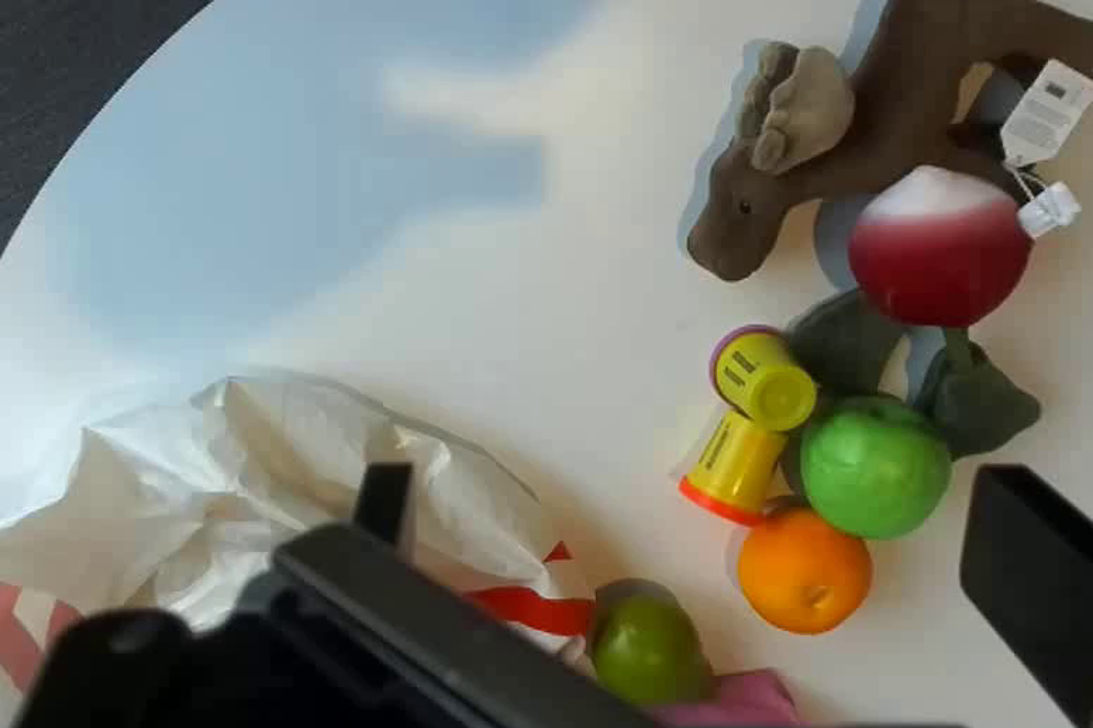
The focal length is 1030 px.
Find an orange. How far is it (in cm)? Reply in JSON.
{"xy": [806, 570], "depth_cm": 58.0}
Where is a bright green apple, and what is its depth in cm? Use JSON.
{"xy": [875, 469], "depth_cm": 54.1}
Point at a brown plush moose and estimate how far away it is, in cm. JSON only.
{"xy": [906, 110], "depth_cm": 50.3}
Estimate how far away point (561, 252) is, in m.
0.57
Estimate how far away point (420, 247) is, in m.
0.57
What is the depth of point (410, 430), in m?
0.57
